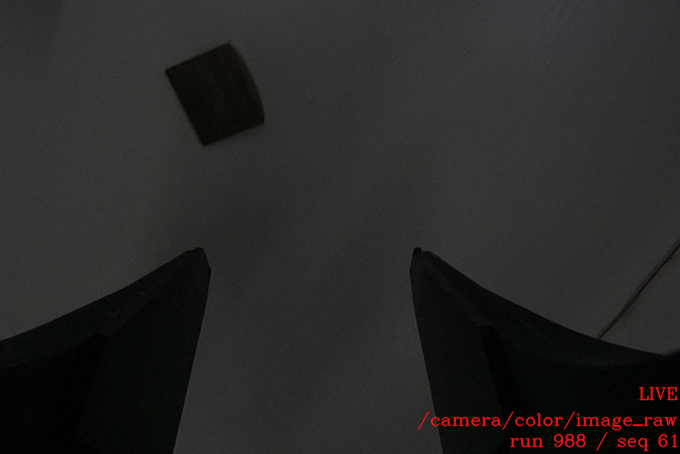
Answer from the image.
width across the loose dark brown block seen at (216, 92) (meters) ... 0.03
